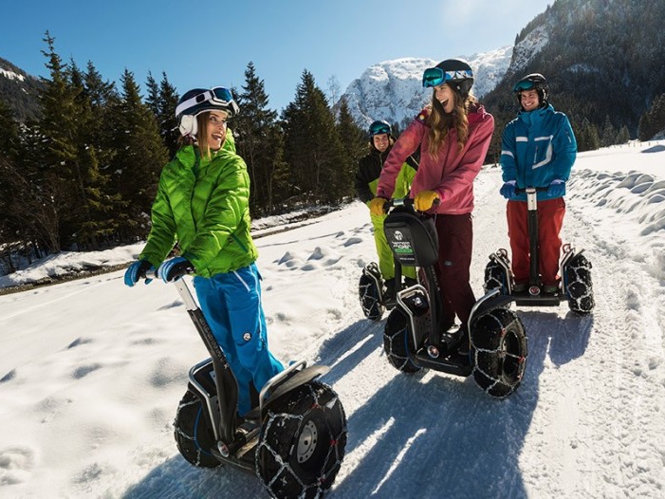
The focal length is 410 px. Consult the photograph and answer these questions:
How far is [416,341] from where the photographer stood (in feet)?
11.1

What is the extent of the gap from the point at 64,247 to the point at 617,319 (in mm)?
30608

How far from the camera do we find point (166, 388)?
12.7 ft

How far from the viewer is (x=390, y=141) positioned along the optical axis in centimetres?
573

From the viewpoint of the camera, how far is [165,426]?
3353mm

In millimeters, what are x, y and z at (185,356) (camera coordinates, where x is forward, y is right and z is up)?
(4294, -1557, -1130)

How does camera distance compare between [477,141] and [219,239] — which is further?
[477,141]

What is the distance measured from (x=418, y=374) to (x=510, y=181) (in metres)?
2.58

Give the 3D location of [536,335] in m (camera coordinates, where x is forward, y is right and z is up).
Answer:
(4.04, 2.03, -0.85)

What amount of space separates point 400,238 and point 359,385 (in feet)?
4.71

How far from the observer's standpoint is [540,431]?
104 inches

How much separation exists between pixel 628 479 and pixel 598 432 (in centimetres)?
42

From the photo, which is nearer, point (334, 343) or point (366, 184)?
point (334, 343)

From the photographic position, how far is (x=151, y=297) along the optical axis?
318 inches

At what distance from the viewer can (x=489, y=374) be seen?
2.96 meters

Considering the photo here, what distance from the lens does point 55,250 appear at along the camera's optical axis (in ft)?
75.2

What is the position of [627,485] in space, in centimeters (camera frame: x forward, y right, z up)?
(211, 153, -122)

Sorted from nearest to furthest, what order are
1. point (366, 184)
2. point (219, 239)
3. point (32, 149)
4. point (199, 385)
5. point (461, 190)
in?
point (219, 239) → point (199, 385) → point (461, 190) → point (366, 184) → point (32, 149)

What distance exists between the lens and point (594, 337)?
12.3ft

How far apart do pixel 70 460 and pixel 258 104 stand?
3500 cm

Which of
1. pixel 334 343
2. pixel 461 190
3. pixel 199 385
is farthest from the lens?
pixel 334 343

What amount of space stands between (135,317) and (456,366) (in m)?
5.44

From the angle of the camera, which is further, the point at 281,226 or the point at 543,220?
the point at 281,226
